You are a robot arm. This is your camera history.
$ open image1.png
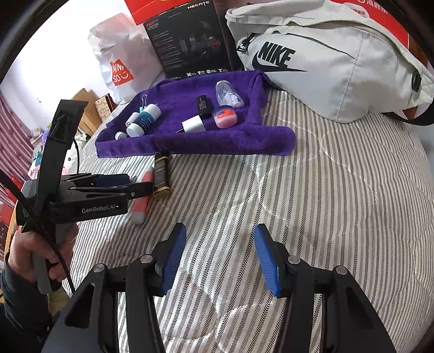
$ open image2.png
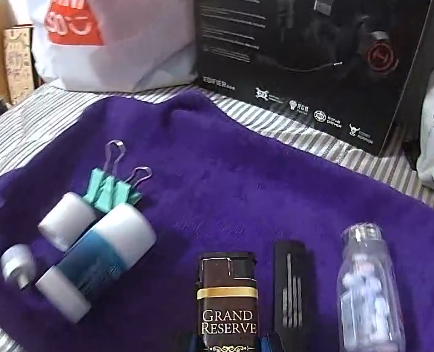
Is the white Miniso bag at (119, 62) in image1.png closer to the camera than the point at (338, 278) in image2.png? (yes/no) No.
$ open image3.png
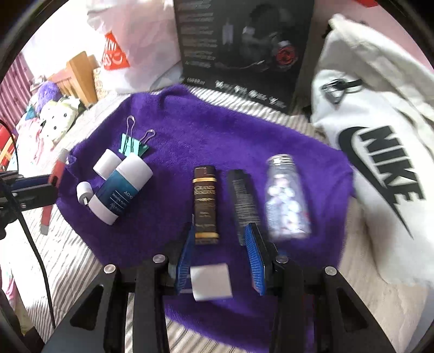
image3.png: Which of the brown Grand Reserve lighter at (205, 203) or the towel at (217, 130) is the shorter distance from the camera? brown Grand Reserve lighter
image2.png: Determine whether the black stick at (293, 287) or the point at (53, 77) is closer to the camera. black stick at (293, 287)
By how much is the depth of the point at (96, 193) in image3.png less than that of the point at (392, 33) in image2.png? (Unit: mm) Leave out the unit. 90
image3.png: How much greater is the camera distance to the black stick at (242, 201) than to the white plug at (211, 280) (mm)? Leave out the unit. 45
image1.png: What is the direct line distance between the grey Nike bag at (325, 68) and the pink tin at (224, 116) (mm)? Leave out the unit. 168
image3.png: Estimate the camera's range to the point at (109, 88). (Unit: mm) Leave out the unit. 286
